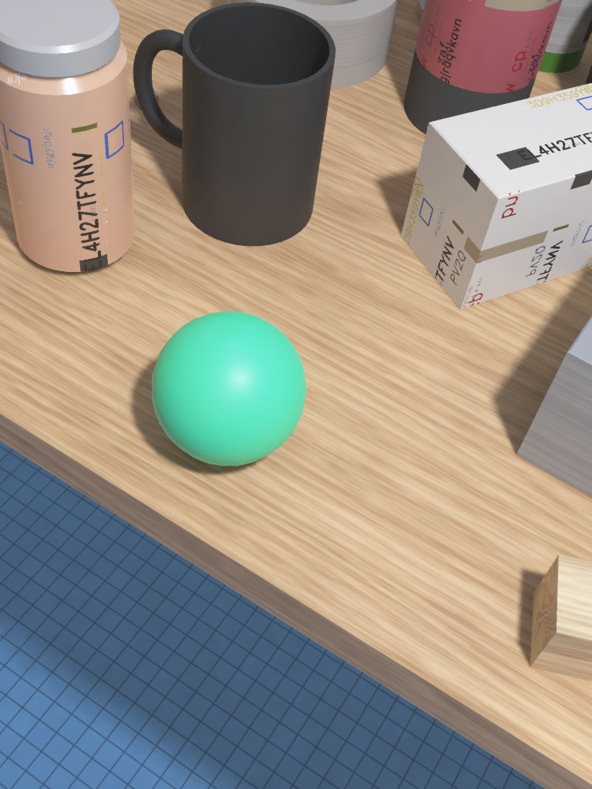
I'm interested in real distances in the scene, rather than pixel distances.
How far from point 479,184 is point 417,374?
0.315ft

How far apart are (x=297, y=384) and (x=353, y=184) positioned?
203 mm

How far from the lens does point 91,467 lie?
418 mm

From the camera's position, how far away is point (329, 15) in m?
0.577

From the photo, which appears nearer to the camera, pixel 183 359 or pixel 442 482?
pixel 183 359

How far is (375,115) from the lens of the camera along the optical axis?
0.599m

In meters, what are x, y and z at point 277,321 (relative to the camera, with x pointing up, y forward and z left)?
(0.037, 0.481, 0.010)

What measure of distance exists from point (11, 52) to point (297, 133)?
5.50 inches

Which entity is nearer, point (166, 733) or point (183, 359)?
point (183, 359)

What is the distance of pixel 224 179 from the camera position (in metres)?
0.481

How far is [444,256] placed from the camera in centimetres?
49.7

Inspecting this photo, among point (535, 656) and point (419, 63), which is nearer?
point (535, 656)

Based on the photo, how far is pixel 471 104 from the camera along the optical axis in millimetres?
563

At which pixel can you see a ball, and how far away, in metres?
(228, 388), 0.376 metres

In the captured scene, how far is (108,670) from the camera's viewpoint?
113.1cm

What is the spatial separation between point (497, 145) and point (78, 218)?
207 mm

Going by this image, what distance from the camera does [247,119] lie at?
450mm

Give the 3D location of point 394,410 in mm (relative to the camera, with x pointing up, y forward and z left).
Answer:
(-8, 453, -47)
